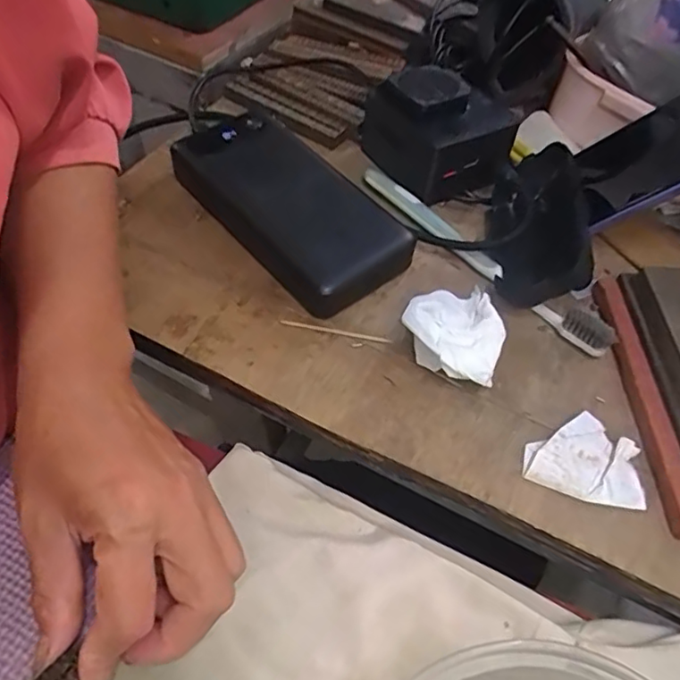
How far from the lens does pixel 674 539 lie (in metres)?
0.264

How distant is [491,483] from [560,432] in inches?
1.67

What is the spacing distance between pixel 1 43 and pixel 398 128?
22.1 centimetres

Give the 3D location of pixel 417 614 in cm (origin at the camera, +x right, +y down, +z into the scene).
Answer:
(3.3, 11.6, 25.4)

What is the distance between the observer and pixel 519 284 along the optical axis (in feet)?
1.073

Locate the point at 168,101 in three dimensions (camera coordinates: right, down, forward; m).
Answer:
(-0.172, -0.239, 0.591)

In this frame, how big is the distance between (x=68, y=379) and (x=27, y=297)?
47mm

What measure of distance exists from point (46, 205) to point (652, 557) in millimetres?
315

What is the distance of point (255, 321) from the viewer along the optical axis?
0.318m

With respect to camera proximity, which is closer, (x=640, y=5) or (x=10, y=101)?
(x=10, y=101)

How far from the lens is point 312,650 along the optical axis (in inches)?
9.73

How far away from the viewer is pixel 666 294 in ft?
1.021

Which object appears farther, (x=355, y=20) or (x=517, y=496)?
(x=355, y=20)

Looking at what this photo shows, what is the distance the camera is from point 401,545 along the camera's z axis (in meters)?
0.273

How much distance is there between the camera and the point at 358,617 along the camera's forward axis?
0.253 metres

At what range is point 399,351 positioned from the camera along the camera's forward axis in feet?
1.031

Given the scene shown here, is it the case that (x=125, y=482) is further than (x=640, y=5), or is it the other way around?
(x=640, y=5)

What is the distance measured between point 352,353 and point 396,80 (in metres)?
0.179

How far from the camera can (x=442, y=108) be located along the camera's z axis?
36.0 centimetres

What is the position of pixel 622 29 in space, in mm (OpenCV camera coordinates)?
(182, -200, 382)

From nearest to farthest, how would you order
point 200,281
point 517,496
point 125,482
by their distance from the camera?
1. point 125,482
2. point 517,496
3. point 200,281

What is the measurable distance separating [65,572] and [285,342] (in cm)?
14.4

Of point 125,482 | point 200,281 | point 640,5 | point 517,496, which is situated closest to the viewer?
point 125,482
